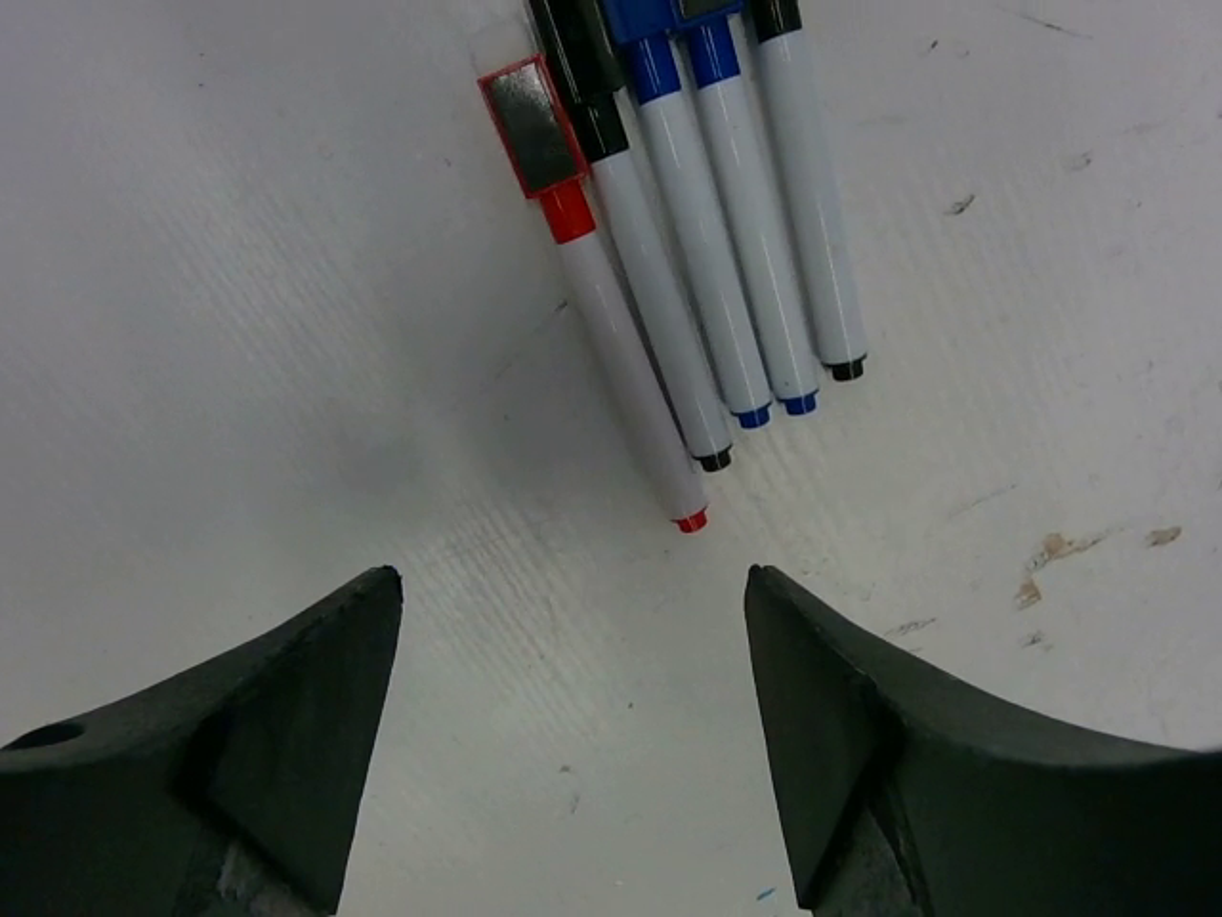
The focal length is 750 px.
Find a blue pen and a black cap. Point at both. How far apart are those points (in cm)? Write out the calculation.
Blue pen: at (684, 186), depth ≈ 15.4 cm
Black cap: at (575, 39), depth ≈ 13.7 cm
Offset in the image plane ≈ 3.0 cm
Depth offset = 15.4 - 13.7 = 1.7 cm
Straight-line distance = √(offset in the image plane² + depth offset²) = √(3.0² + 1.7²) = 3.4 cm
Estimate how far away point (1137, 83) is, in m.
0.16
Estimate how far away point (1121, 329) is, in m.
0.17
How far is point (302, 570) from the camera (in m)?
0.18
